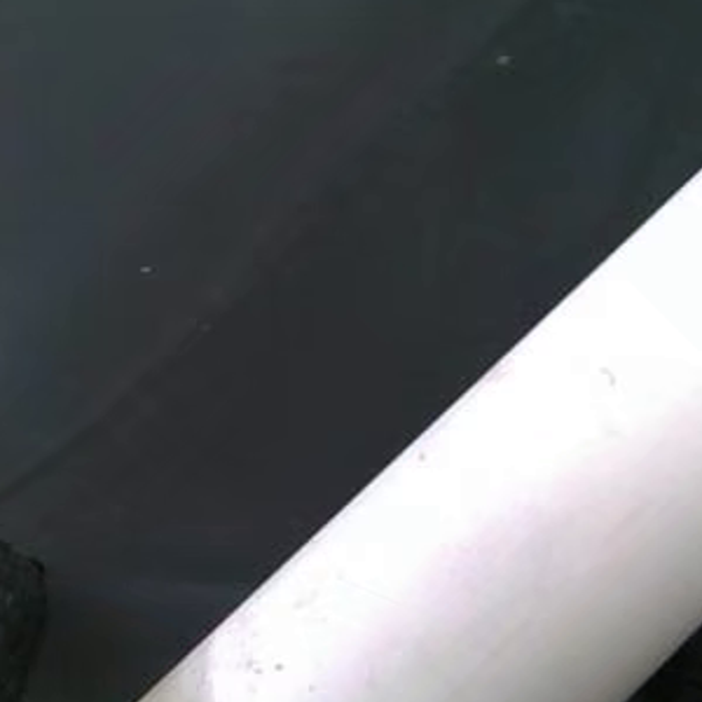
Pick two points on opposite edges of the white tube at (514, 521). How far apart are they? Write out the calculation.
True span ≈ 2.8 cm
Edges: (428, 431), (654, 667)
Span in the image = √((654 - 428)² + (667 - 431)²) = 327 px
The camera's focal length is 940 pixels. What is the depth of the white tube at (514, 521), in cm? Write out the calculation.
Distance = focal length × true span / span in the image = 940 × 2.8 / 327 = 8.0 cm
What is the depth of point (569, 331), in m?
0.084
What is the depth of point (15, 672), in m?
0.093
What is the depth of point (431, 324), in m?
0.123
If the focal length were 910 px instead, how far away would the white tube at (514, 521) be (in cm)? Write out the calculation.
Distance = focal length × true span / span in the image = 910 × 2.8 / 327 = 7.8 cm
